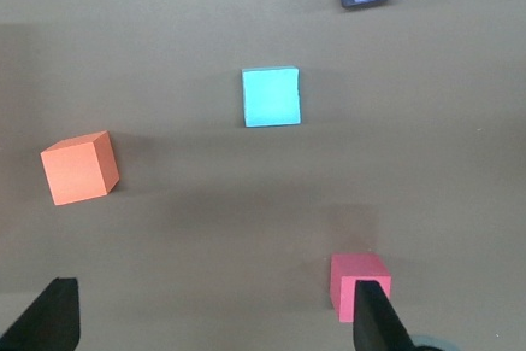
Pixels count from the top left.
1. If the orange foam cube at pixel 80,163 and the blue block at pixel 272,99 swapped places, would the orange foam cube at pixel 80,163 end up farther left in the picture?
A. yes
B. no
B
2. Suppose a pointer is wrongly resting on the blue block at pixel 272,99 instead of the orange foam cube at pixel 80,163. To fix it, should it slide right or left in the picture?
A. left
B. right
A
